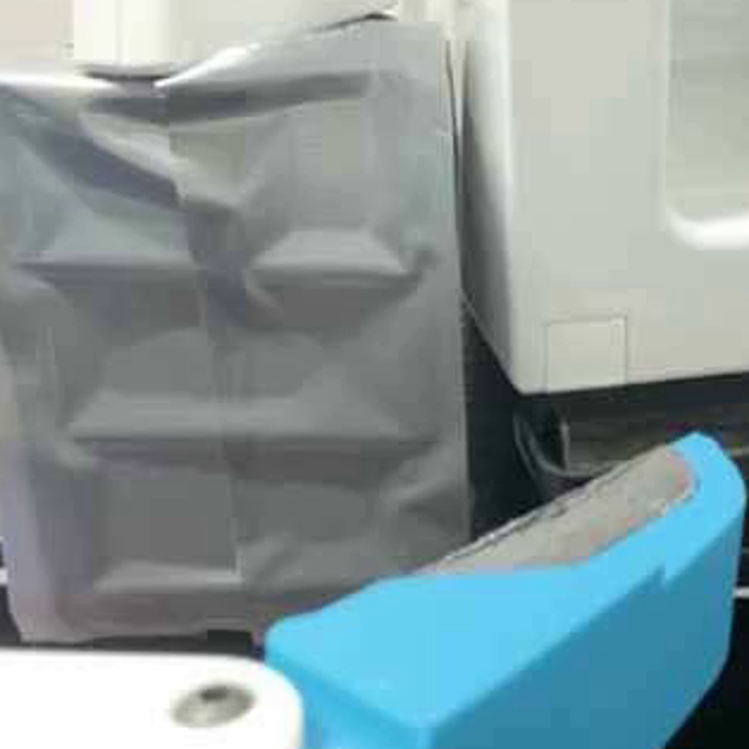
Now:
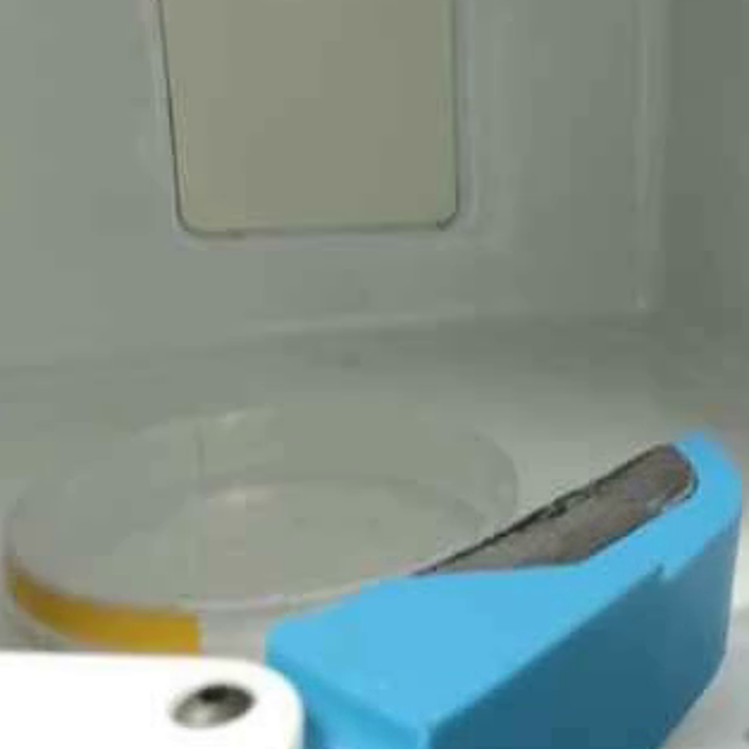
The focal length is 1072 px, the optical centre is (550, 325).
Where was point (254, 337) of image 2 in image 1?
[703, 58]
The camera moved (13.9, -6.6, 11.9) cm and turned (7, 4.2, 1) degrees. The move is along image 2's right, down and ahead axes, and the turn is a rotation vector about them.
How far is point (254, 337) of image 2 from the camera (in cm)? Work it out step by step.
Match in image 1: (703, 58)
Lens distortion: small
Corrected for the turn = (703, 58) rotated by (-7, -4.2, -1) degrees = (617, 193)
Disparity in x = 617 - 254 = 363 px
Pixels from centre = 617 - 550 = 67 px
Depth = (focal length * move right - pixels from centre * move ahead) / disparity = (1072 * 13.9 - 67 * 11.9) / 363 = (14900.8 - 797.3) / 363 = 14103.5 / 363 = 38.9 cm
